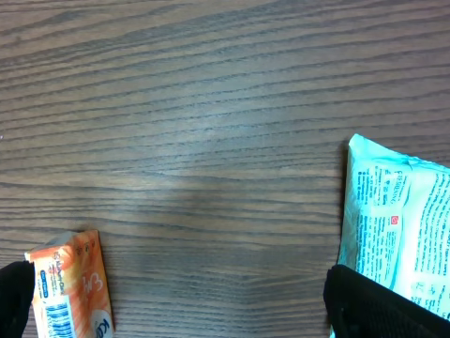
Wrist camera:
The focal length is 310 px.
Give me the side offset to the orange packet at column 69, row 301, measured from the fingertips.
Left: 60 mm
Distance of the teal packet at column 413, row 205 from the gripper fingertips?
157 mm
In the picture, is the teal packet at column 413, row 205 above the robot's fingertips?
Yes
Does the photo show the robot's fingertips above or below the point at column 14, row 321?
Above
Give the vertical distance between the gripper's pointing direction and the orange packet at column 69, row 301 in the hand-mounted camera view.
Down: 63 mm
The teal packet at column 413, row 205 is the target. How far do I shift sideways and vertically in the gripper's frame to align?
Right: 134 mm, down: 21 mm
